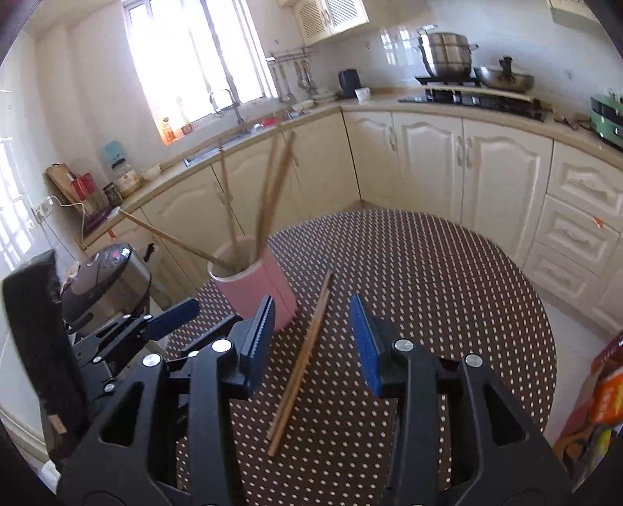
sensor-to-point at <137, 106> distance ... 1.1 m
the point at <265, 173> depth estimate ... 1.3 m
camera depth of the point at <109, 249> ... 0.6 m
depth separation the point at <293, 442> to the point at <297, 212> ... 1.3 m
